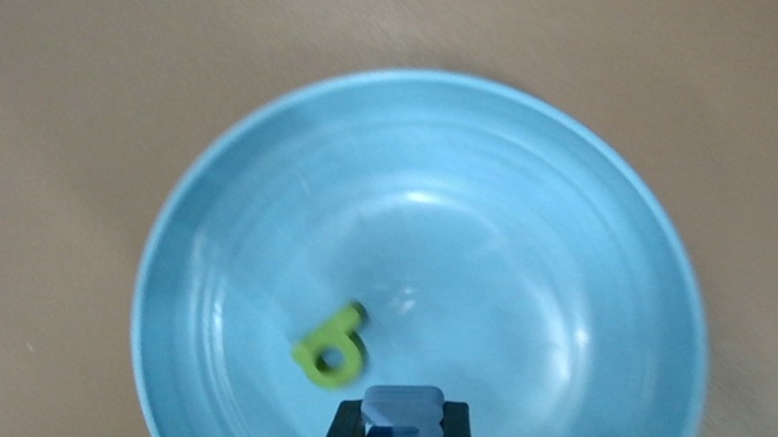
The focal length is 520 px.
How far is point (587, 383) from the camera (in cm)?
19.4
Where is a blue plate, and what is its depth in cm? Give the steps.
Pixel: (518, 272)
Endpoints: (142, 263), (700, 304)
Apparent size = √((700 - 142)² + (304 - 263)²) = 560 px
Physical size ≈ 18.8 cm
Distance = focal length · physical size / apparent size = 520 · 18.8 / 560 = 17.5 cm
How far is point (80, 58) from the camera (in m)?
0.196
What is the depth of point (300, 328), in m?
0.202
